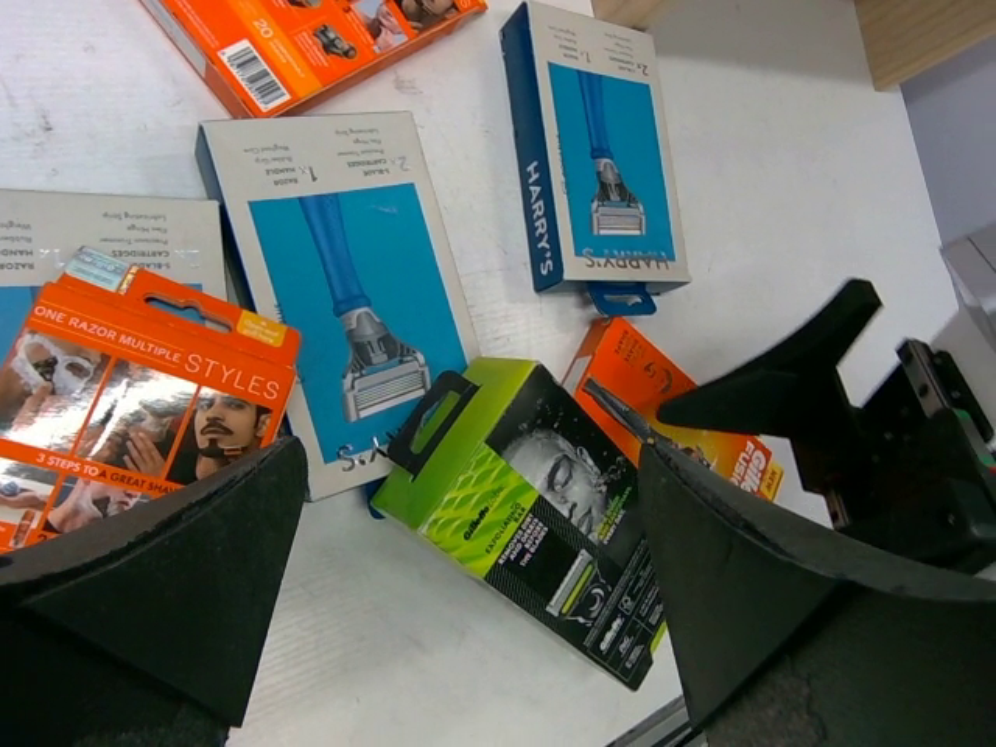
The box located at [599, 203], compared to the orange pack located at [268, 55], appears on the right side in the image.
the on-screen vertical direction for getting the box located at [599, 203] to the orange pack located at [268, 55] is up
